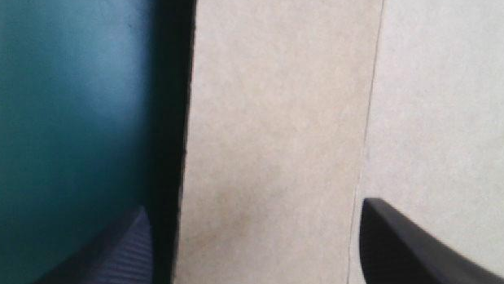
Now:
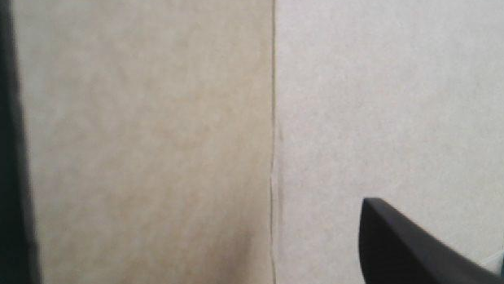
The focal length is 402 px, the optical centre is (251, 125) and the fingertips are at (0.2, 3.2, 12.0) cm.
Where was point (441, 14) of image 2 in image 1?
[503, 73]
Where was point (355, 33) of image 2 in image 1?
[433, 81]
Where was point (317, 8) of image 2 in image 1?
[406, 60]
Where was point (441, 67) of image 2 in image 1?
[499, 117]
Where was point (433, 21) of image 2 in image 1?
[496, 78]
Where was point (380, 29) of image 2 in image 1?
[453, 80]
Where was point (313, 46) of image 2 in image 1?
[400, 89]
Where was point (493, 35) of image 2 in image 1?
out of view
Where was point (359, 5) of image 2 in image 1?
[438, 60]
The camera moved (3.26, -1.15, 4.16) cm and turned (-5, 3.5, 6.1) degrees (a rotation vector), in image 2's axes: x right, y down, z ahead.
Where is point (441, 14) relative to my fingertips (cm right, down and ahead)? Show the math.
In image 1: (503, 73)
Lens distortion: small, but the parallax is too slight for a reliable depth
Estimated depth ≈ 18.5 cm
Right of the camera = (x - centre x) * depth / focal length = (441 - 251) * 18.5 / 402 = 8.7 cm
Down from the camera = (y - centre y) * depth / focal length = (14 - 125) * 18.5 / 402 = -5.1 cm
From the fingertips = (right, down, depth) - fingertips = (8.7, -5.1, 18.5) - (0.2, 3.2, 12.0) = (8.5, -8.3, 6.5) cm
Between the fingers? no
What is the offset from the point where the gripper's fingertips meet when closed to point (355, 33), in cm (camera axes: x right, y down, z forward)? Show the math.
In image 1: (433, 81)
Lens distortion: small
Without the rotation = (433, 81) rotated by (5, -3.5, -6.1) degrees = (399, 29)
Shift in x = 399 - 355 = 44 px
Pixels from centre = 399 - 251 = 148 px
Depth = (focal length * move right - pixels from centre * move ahead) / shift = (402 * 3.26 - 148 * 4.16) / 44 = (1310.52 - 615.68) / 44 = 694.84 / 44 = 15.8 cm
Right of the camera = (x - centre x) * depth / focal length = (355 - 251) * 15.8 / 402 = 4.1 cm
Down from the camera = (y - centre y) * depth / focal length = (33 - 125) * 15.8 / 402 = -3.6 cm
From the fingertips = (right, down, depth) - fingertips = (4.1, -3.6, 15.8) - (0.2, 3.2, 12.0) = (3.9, -6.8, 3.8) cm
Between the fingers? no
